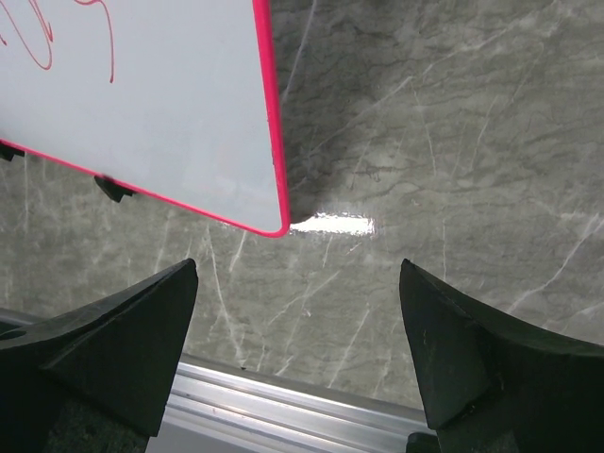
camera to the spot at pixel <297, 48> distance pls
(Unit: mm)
274mm
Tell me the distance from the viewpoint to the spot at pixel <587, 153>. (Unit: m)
0.22m
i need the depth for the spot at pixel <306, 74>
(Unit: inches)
11in
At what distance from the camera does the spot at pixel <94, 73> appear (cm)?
23cm
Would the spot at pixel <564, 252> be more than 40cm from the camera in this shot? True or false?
false
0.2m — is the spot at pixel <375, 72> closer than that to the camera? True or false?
false
